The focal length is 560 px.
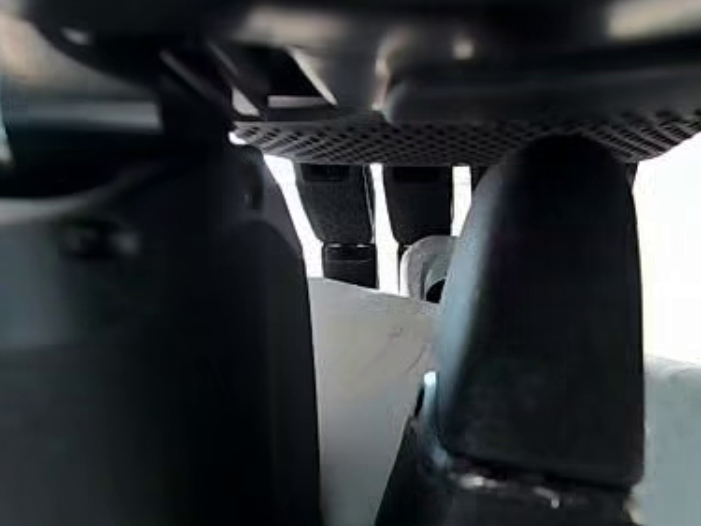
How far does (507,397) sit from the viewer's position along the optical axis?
0.05 metres

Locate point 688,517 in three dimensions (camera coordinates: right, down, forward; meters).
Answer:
(0.043, 0.032, 0.063)

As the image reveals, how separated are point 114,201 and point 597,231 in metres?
0.04

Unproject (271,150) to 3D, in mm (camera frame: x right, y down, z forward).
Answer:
(-10, -15, 83)

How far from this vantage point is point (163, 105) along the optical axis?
0.05 metres

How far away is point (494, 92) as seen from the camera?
0.181 ft

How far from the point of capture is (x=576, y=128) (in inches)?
2.51

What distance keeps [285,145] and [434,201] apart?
63mm

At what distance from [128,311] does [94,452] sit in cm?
1.0

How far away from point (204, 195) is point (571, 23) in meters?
0.03

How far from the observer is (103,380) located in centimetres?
4.4

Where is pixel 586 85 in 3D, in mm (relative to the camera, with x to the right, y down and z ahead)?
(22, -17, 53)

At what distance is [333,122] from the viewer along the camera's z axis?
0.07 m

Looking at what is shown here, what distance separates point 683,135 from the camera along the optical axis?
0.07 meters

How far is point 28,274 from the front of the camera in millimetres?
43

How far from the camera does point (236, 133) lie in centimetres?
7.5

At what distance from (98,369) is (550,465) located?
0.117ft

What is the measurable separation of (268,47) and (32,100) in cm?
1.9
